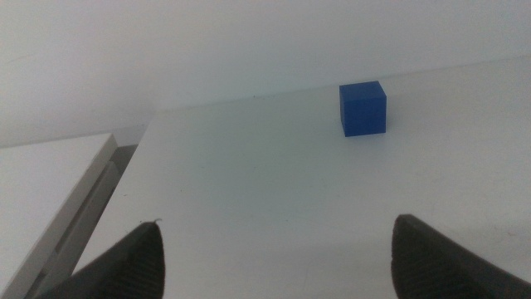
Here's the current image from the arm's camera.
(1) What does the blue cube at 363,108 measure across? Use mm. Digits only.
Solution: 52
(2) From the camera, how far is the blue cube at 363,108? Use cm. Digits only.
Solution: 44.6
